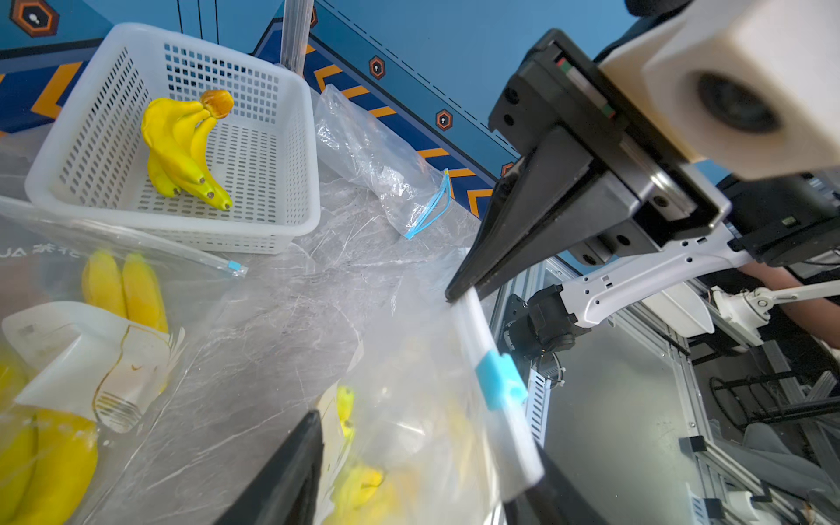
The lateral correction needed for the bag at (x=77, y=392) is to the left.
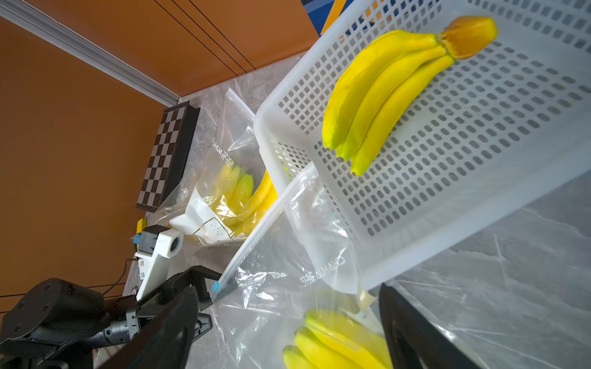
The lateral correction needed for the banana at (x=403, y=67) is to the right.
